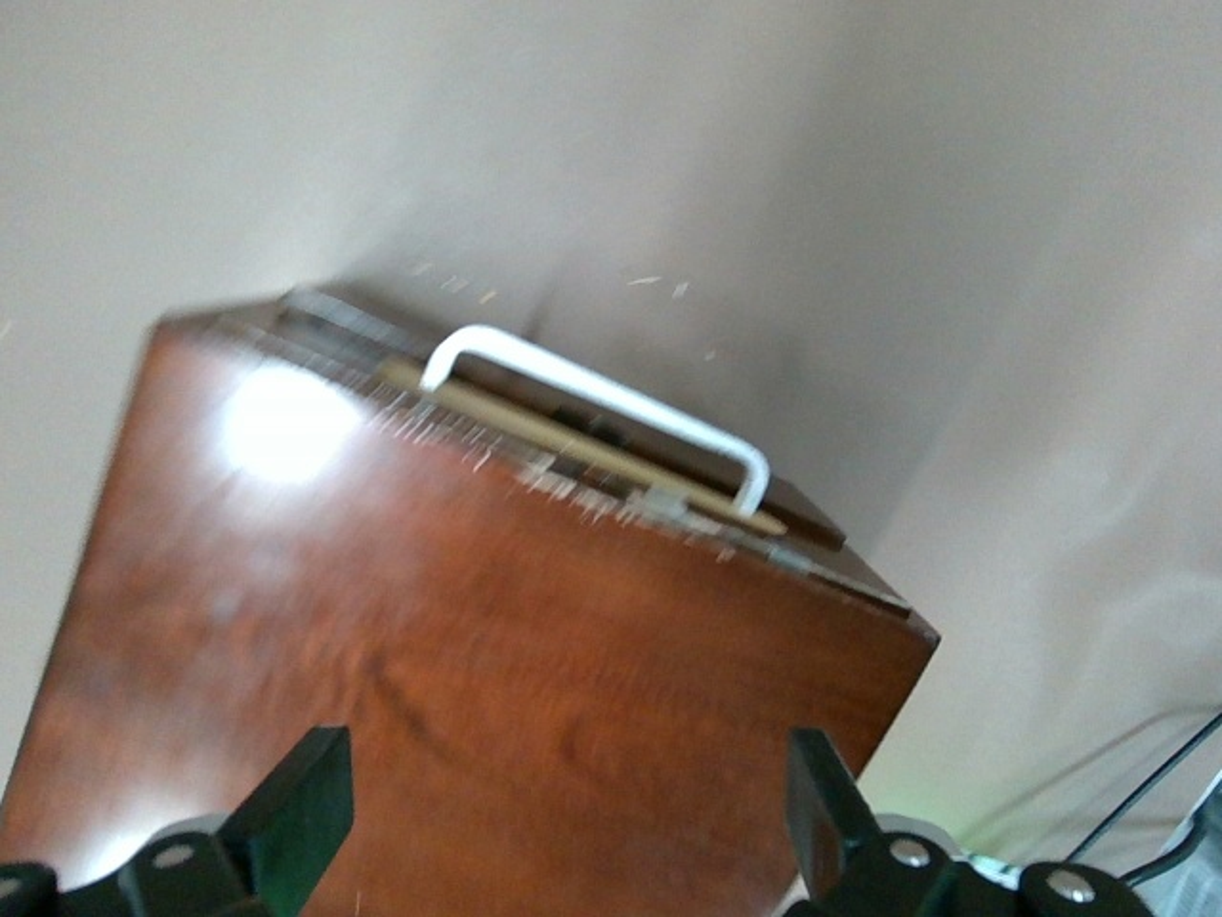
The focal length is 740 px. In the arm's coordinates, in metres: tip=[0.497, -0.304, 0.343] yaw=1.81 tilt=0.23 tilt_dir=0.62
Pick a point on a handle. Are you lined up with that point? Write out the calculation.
Handle: at (485, 342)
Where the gripper would land: (559, 520)
Error right in the picture ≈ -0.029 m
Error up in the picture ≈ 0.064 m
Picture right, in the arm's axes = (cos(yaw), sin(yaw)) = (cos(1.81), sin(1.81)) = (-0.237, 0.972)
Picture up, in the arm's axes = (-sin(yaw), cos(yaw)) = (-0.972, -0.237)
Move = error right × picture right + error up × picture up = -0.029 × (-0.237, 0.972) + 0.064 × (-0.972, -0.237) = (-0.055, -0.043) m
Goal = tip + move = (0.497, -0.304) + (-0.055, -0.043) = (0.442, -0.347) m
Length of the move = √((-0.055)² + (-0.043)²) = 0.070 m
Lined up (within 0.02 m)? 0.070 ≥ 0.02, so no
